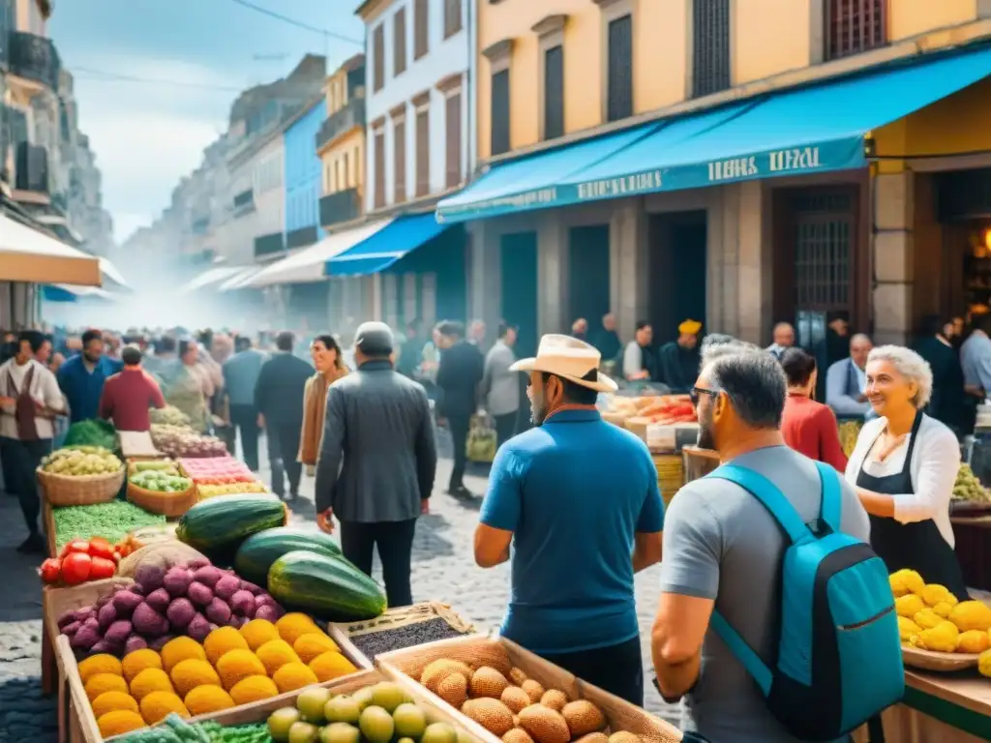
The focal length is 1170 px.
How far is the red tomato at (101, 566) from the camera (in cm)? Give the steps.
Edge pixels: (90, 568), (116, 568)
Physical size ≈ 13.6 cm
Size in the image = 116 − 90 = 26 px
Distance from the camera = focal length × physical size ÷ size in the image = 1170 × 13.6 ÷ 26 = 612.0 cm
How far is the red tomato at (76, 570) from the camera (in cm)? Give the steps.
Edge pixels: (76, 552), (76, 585)
Physical size ≈ 16.5 cm
Size in the image = 585 − 552 = 33 px
Distance from the camera = focal length × physical size ÷ size in the image = 1170 × 16.5 ÷ 33 = 585.0 cm
